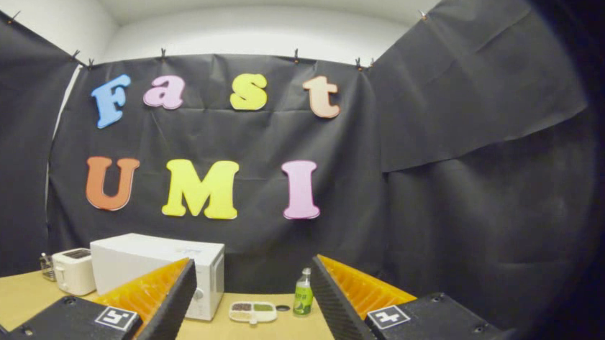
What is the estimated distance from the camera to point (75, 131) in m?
0.74

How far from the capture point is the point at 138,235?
0.76 m

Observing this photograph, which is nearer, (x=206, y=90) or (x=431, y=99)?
(x=431, y=99)

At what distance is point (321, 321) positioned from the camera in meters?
0.58

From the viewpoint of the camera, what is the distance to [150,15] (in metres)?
1.43

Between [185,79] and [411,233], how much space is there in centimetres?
139.8

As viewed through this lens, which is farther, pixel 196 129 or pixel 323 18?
pixel 323 18

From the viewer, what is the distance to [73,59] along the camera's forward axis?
720mm

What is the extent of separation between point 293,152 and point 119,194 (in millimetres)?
879

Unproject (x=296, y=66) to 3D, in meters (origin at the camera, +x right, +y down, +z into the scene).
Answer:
(-0.002, -0.692, 1.241)

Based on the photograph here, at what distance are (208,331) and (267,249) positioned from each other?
1.646 ft

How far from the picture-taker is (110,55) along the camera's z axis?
1.22 m

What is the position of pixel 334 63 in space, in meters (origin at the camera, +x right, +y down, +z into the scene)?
(0.239, -0.739, 1.287)

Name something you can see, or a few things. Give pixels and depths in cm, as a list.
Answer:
- microwave (149, 262): 50.8 cm
- small white food tray (252, 311): 62.3 cm
- green bottle (302, 293): 62.9 cm

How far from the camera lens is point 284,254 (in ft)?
3.10

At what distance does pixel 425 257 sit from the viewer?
756 mm

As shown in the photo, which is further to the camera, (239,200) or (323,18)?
(323,18)

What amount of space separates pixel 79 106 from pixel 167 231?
3.163 feet
